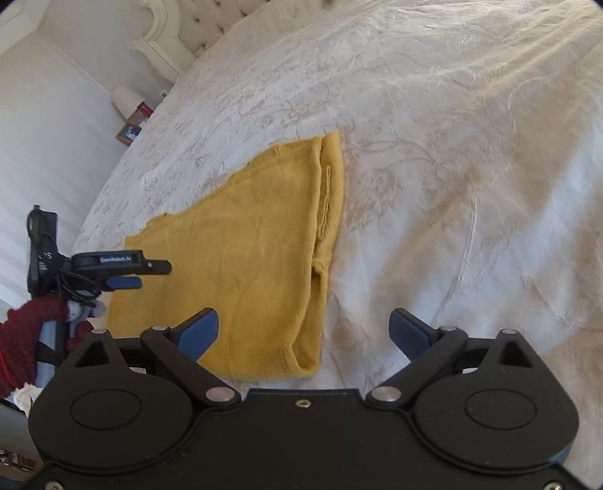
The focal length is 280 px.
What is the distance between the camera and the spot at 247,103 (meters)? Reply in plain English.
Measured from the camera, the spot at 247,103 is 0.500 m away.
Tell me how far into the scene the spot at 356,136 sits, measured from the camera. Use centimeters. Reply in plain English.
The spot at 356,136 has a depth from the camera of 26.5 cm.
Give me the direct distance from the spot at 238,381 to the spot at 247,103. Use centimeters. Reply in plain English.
Measured point to point, the spot at 238,381 and the spot at 247,103 are 50.0 cm apart.
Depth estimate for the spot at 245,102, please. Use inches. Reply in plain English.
In this image, the depth of the spot at 245,102 is roughly 20.4 in.
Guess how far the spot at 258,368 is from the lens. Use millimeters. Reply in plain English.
Along the camera's viewing axis, the spot at 258,368 is 191 mm out.
